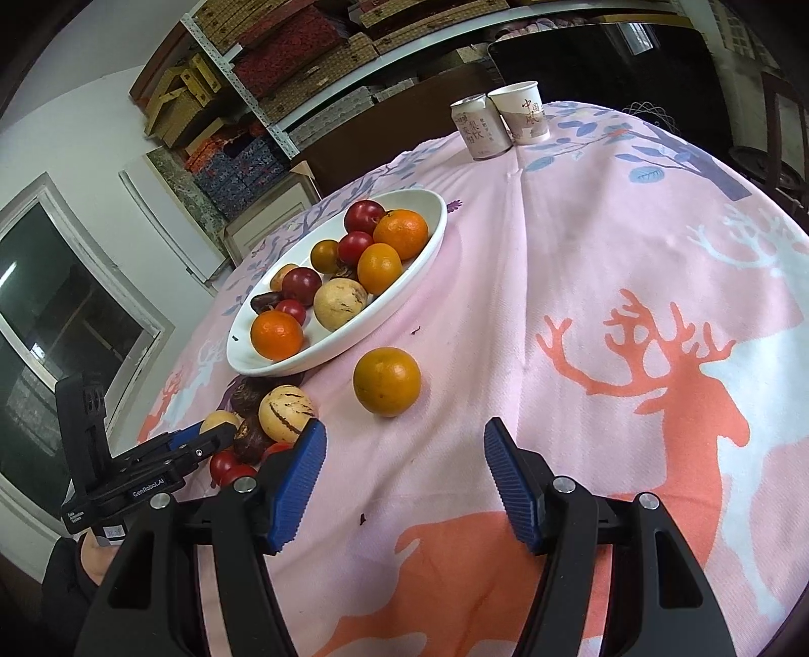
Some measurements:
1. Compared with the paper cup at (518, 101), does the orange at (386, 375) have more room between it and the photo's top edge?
yes
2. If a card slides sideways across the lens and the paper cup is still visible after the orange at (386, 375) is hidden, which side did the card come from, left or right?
left
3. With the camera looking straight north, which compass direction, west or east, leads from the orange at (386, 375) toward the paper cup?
east
